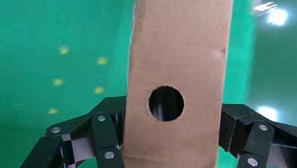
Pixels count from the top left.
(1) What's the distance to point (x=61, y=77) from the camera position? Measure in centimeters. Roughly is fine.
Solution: 45 cm.
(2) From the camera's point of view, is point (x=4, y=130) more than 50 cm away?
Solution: No.
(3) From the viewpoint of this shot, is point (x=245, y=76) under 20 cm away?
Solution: No.
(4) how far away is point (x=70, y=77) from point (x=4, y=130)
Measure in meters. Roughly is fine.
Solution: 0.15 m.
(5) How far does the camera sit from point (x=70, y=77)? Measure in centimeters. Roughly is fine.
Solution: 45 cm.
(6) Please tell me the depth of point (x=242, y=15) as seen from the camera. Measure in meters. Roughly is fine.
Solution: 0.58 m.
